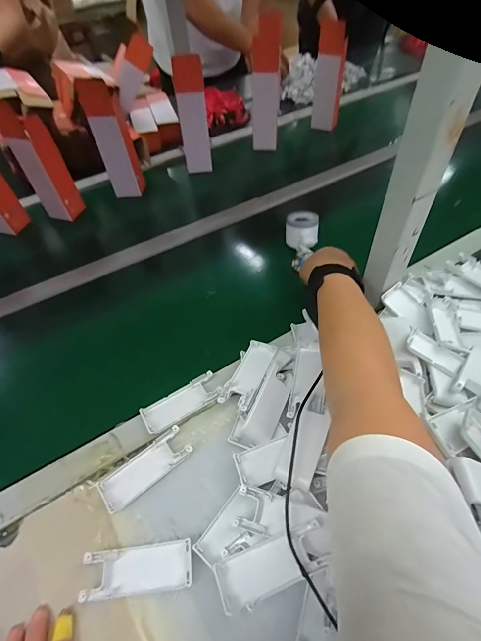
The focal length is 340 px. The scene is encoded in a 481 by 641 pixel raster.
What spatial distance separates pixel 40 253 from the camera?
0.790 m

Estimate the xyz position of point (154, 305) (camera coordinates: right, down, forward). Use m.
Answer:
(-0.262, -0.046, 1.026)

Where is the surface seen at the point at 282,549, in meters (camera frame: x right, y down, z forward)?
(0.040, 0.217, 0.317)

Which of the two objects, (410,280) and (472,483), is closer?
(472,483)

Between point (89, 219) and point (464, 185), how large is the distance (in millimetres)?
1862

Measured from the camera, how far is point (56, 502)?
0.383 meters

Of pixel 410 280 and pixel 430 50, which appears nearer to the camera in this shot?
pixel 430 50

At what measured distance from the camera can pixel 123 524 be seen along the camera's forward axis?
35.9cm

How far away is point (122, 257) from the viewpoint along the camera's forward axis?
65.0cm

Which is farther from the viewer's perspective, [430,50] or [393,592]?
[430,50]

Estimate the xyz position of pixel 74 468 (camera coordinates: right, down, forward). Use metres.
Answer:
(-0.198, 0.177, 0.402)

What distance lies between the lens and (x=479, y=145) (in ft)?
5.320

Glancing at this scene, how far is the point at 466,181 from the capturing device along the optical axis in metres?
1.736

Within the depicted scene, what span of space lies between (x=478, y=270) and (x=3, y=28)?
4.197ft

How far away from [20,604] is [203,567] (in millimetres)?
182

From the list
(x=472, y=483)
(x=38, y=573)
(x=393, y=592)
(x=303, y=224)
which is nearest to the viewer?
(x=393, y=592)

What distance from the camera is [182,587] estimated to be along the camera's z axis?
313 mm

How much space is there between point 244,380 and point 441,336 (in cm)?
26.2

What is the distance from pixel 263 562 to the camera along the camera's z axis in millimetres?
316

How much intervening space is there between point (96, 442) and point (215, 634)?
0.237 meters

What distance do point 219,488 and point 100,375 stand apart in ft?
2.436

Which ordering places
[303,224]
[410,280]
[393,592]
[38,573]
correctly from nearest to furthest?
1. [393,592]
2. [38,573]
3. [410,280]
4. [303,224]

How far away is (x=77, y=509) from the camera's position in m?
0.379
